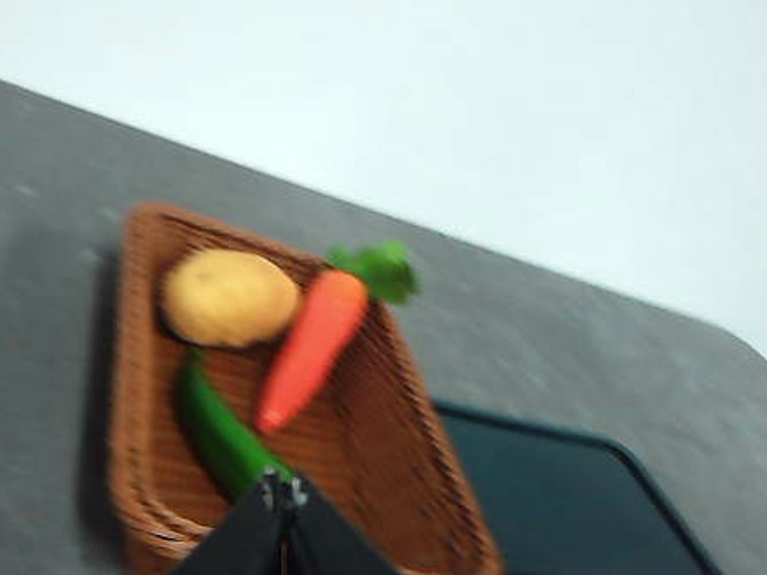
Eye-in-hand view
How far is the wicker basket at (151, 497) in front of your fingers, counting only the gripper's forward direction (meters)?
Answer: 0.169 meters.
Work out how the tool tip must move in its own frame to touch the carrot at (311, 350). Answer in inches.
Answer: 0.6 inches to the right, 4.1 inches down, 13.5 inches forward.
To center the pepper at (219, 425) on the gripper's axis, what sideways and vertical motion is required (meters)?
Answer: 0.034 meters to the left, 0.115 meters down.
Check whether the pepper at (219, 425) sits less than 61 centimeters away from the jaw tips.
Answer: Yes.
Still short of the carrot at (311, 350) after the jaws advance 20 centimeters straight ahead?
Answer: Yes.
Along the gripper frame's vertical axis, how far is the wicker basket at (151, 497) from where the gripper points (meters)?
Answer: 0.099 meters down.
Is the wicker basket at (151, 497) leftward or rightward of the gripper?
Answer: Left.
